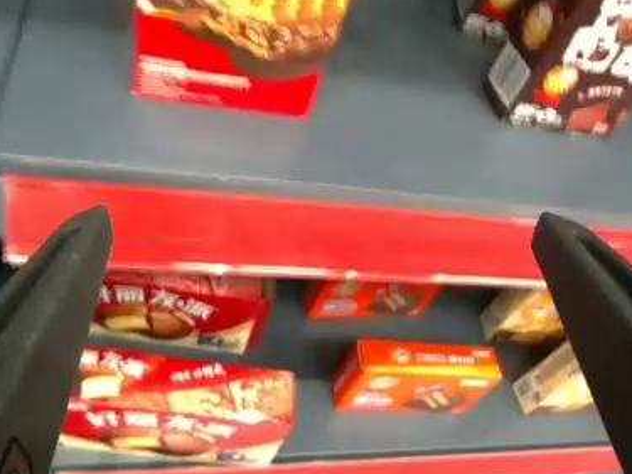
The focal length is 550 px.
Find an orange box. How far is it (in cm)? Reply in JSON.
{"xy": [415, 373], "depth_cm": 61.7}
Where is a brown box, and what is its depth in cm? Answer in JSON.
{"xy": [610, 24], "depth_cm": 32.0}
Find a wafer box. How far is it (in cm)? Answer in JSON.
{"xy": [240, 24], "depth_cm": 27.2}
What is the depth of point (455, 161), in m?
0.327
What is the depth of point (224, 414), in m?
0.513
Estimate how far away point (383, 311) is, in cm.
75.5
